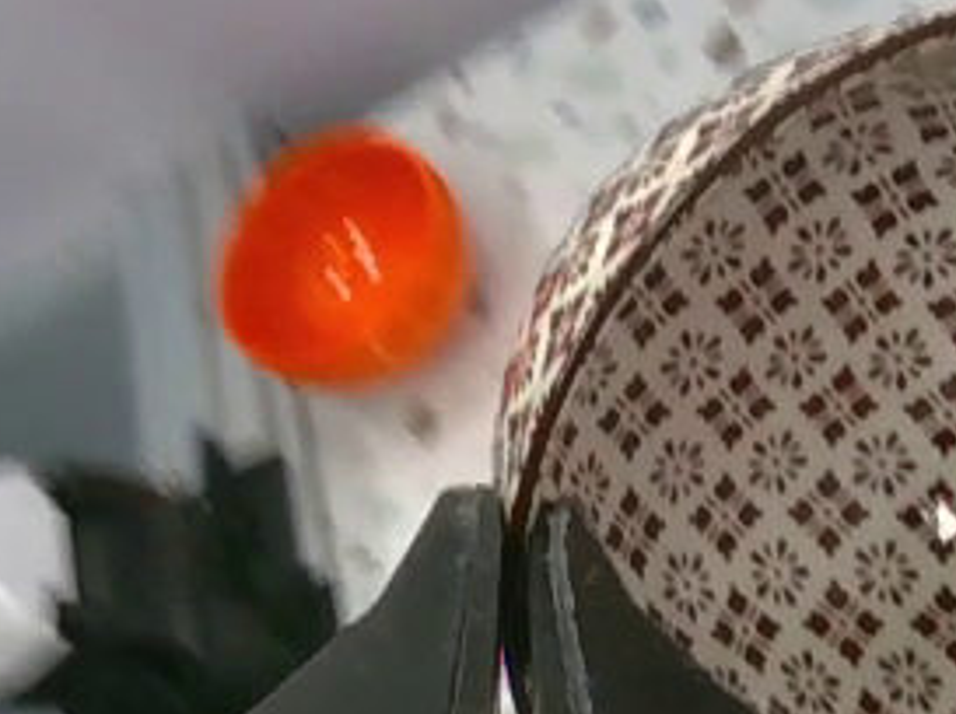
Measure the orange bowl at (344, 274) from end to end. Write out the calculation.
True size ~ 10.9 cm
Opposite edges: (291, 381), (407, 149)
Size in the image = sqrt((407 - 291)**2 + (381 - 149)**2) = 259 px
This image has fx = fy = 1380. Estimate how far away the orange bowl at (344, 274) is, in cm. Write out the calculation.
Distance from the camera = focal length * true size / size in the image = 1380 * 10.9 / 259 = 58.1 cm
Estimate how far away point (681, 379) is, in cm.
17.1
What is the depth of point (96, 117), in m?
0.710
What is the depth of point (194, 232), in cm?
71.0
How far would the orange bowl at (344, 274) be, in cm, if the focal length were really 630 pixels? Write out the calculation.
Distance from the camera = focal length * true size / size in the image = 630 * 10.9 / 259 = 26.5 cm
